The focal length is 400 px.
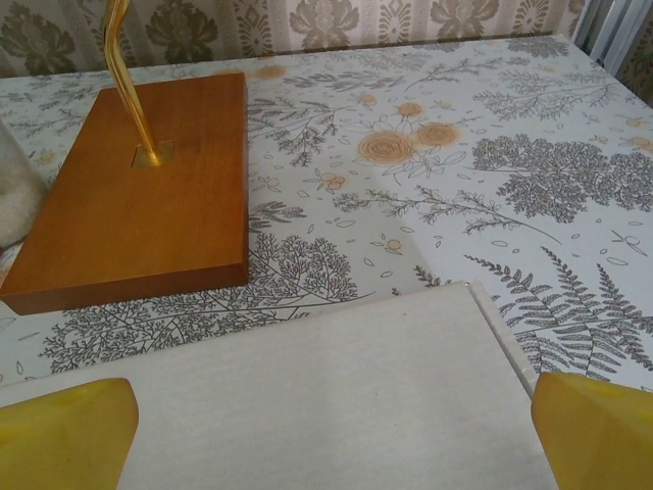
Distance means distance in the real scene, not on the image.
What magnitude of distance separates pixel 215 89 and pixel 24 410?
0.960 feet

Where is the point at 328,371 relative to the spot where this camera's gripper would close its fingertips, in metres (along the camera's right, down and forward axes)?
(-0.002, 0.010, 0.051)

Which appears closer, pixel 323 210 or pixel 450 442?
pixel 450 442

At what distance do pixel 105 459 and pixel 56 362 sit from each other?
0.434 ft

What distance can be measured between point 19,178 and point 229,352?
0.595ft

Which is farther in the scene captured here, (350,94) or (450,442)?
(350,94)

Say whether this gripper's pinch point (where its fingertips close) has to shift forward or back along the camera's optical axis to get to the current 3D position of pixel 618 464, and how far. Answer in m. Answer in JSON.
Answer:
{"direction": "back", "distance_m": 0.025}

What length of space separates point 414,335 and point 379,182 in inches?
5.29

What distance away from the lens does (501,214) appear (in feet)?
0.784

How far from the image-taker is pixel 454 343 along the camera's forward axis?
0.491 feet

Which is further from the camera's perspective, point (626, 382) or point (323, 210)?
point (323, 210)

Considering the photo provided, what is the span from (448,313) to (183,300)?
0.435ft

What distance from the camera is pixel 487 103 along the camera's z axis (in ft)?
1.064

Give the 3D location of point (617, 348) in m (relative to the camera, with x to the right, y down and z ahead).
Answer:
(0.131, 0.047, 0.179)

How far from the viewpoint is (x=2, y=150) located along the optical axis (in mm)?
218

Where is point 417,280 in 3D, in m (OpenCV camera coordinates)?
(0.046, 0.019, 0.210)

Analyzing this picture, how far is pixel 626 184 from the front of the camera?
0.253 metres

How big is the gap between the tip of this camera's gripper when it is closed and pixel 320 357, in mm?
56

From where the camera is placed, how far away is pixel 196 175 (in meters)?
0.248

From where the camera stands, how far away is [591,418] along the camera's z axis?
0.074m

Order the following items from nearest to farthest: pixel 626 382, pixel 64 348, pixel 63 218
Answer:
pixel 626 382
pixel 64 348
pixel 63 218

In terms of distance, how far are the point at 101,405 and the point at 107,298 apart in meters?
0.140

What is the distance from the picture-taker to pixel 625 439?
0.066 metres

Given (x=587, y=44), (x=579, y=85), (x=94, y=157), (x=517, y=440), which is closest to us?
(x=517, y=440)

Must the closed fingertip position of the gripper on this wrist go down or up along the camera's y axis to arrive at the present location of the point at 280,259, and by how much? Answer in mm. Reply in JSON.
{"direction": "up", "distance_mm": 27}

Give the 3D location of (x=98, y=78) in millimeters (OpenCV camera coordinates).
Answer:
(-226, -163, 385)

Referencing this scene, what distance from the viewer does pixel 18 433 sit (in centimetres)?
6.8
